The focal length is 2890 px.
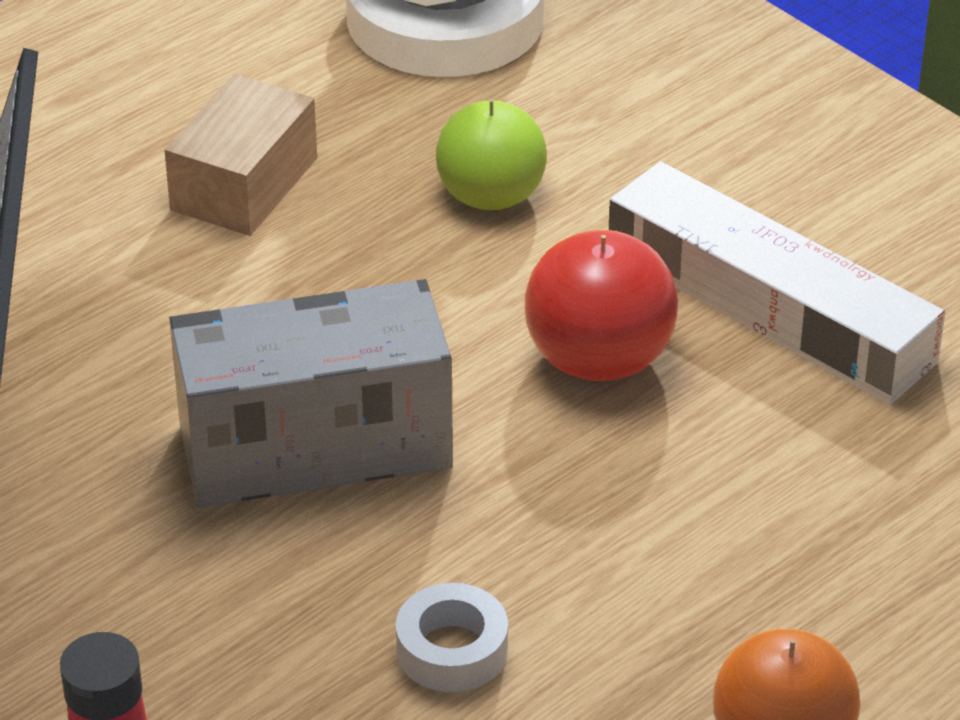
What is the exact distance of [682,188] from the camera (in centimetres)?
161.6

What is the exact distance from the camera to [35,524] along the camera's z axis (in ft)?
4.841

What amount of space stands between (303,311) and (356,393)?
0.183 feet

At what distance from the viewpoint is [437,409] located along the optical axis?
4.837ft

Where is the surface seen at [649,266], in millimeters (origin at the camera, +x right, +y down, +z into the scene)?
(89, -49, 1519)

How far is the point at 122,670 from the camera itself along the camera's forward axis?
109.5 centimetres

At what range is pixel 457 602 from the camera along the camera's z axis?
1.412m

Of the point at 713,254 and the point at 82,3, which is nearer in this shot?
the point at 713,254

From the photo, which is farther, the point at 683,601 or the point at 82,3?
the point at 82,3

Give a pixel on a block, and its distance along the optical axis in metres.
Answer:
[241, 154], 1.630 metres

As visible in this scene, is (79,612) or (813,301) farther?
(813,301)

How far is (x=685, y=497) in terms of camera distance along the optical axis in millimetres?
1489

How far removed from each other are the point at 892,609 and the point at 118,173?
0.541m

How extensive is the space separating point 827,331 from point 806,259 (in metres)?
0.049

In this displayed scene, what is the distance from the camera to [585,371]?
60.02 inches

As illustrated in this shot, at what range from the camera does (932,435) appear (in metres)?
1.523

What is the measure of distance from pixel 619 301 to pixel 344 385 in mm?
157

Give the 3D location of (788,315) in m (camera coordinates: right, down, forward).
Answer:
(0.166, -0.024, 1.558)
